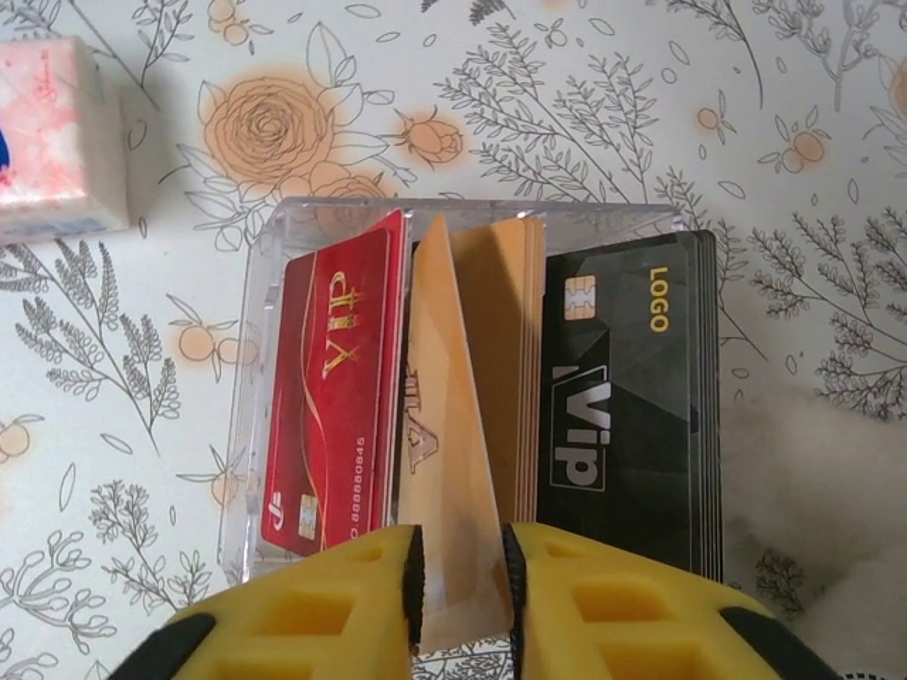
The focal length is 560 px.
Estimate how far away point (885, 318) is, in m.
0.210
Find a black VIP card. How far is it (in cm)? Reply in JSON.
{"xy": [615, 485], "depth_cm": 12.7}
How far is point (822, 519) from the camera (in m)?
0.180
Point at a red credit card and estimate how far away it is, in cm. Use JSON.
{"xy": [337, 339], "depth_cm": 14.8}
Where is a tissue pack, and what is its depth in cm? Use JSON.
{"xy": [61, 126], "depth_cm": 15.5}
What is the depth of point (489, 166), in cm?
19.9
